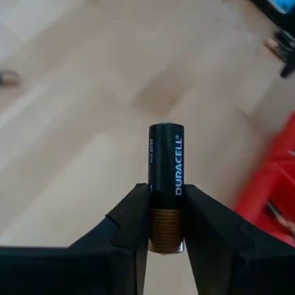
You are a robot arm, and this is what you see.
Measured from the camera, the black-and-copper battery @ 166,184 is 10.0 cm away.
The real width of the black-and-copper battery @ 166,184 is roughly 1.3 cm.
